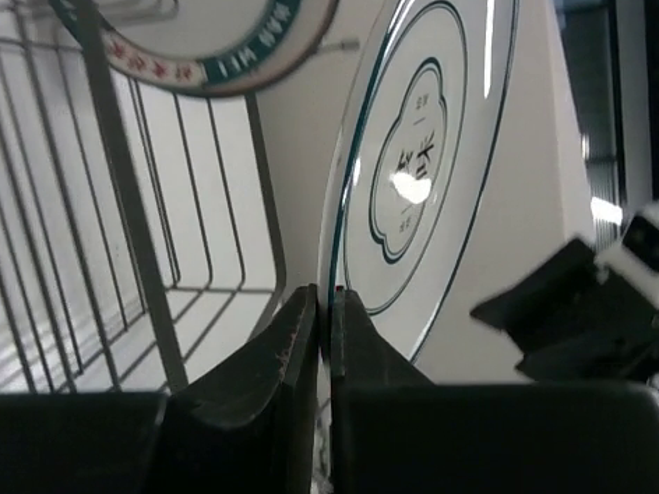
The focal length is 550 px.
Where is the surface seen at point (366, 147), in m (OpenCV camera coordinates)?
(0.010, -0.027, 0.146)

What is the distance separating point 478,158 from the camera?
0.622 ft

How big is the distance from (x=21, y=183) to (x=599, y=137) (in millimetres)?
3618

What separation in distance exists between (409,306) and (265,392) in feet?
0.407

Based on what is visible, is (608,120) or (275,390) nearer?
(275,390)

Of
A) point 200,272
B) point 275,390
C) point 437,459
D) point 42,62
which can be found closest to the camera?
point 437,459

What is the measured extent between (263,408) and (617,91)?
12.431 feet

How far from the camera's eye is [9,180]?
1.029 ft

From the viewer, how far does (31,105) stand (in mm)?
340

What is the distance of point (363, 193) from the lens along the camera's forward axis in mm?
154

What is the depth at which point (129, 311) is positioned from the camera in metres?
0.433

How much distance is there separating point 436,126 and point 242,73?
27.0 centimetres

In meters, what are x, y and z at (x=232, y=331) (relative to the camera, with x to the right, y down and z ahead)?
(-0.114, 0.099, 0.651)

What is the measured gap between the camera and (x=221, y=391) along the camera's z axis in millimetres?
79

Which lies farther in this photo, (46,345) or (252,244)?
(252,244)

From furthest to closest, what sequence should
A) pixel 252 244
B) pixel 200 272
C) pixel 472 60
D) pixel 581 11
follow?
pixel 581 11 → pixel 252 244 → pixel 200 272 → pixel 472 60

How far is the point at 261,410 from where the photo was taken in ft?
0.213

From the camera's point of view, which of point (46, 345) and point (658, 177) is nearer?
point (46, 345)

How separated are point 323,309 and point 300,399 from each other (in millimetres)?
43

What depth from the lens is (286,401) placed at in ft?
0.249

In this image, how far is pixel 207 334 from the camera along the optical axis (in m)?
0.585

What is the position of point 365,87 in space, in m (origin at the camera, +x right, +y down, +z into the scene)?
(0.009, -0.038, 0.130)

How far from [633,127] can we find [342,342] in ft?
12.423
